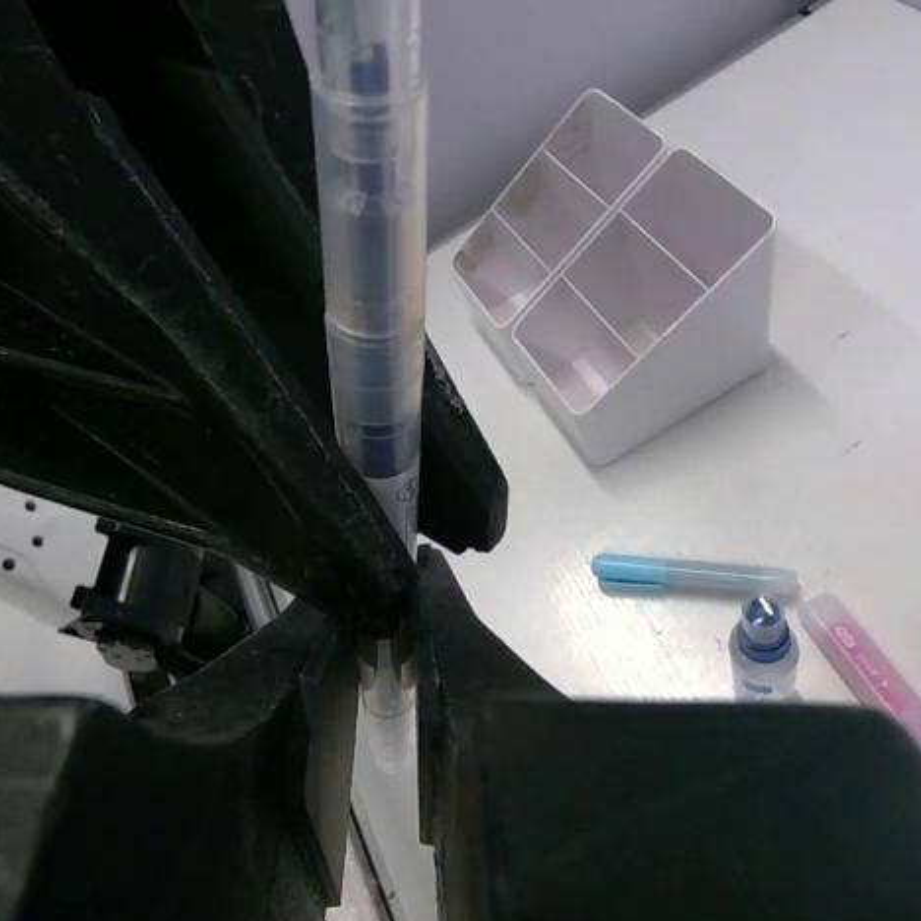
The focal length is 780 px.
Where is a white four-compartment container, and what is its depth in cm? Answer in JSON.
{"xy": [675, 374], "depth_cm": 48.6}
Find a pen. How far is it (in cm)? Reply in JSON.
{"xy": [363, 258], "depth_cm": 7.8}
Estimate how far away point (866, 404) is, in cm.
49.2
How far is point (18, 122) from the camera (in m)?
0.08
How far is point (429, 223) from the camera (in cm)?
74.8
